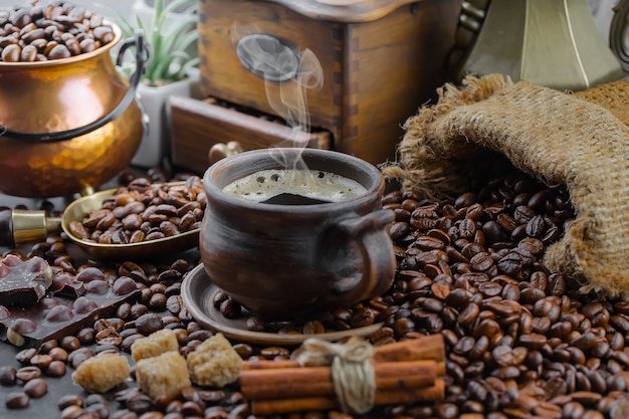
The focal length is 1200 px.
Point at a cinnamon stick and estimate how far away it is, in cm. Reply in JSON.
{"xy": [380, 353], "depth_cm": 50.3}
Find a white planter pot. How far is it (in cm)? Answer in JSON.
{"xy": [159, 119], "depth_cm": 77.5}
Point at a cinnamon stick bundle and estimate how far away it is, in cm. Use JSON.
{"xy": [318, 385], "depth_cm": 49.4}
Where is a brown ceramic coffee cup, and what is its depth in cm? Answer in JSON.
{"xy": [296, 237], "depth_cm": 51.5}
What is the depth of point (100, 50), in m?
0.66
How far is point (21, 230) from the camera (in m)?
0.65
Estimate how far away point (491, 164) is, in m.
0.65
